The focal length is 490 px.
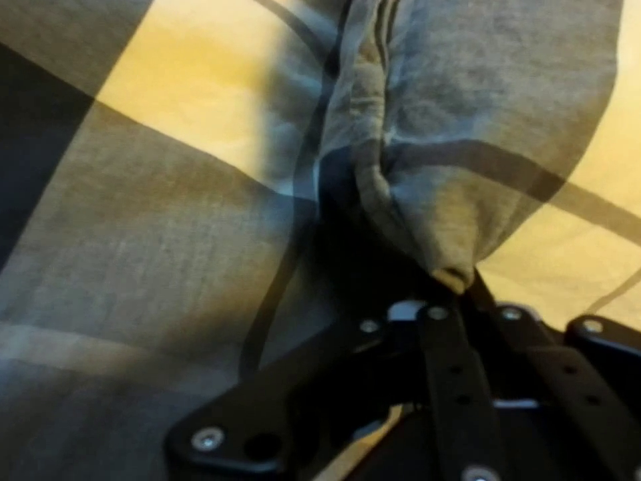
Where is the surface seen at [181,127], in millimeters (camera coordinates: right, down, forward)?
(-47, -39, 173)

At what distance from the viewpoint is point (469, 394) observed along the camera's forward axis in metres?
0.088

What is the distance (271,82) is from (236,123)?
1.06 inches

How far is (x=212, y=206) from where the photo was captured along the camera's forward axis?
0.564 ft

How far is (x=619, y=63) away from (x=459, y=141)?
0.063 meters

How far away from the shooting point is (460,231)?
13.1cm

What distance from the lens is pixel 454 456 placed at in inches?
2.81

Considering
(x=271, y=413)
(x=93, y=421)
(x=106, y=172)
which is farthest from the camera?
(x=106, y=172)

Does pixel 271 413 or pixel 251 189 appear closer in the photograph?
pixel 271 413

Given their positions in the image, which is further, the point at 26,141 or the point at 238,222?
the point at 238,222

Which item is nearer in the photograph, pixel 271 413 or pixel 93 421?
pixel 271 413

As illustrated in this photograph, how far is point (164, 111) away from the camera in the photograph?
0.170m

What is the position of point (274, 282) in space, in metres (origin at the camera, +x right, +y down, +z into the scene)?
(-0.016, 0.015, 0.176)

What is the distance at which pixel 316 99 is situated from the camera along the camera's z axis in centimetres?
21.6

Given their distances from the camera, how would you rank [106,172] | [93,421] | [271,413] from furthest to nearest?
[106,172]
[93,421]
[271,413]

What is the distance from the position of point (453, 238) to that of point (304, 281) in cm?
7.0

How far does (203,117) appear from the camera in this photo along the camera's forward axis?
17.8 cm

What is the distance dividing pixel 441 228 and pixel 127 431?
0.101 meters

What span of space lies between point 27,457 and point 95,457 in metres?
0.015

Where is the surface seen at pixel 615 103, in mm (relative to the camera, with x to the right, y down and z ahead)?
(91, -43, 146)

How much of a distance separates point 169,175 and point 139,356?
59 millimetres

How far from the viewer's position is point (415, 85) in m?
0.148

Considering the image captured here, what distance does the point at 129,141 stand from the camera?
0.161 metres
